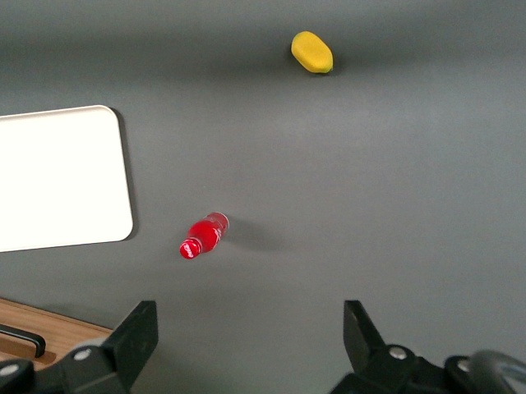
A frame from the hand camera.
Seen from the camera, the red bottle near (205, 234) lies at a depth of 0.492 meters.
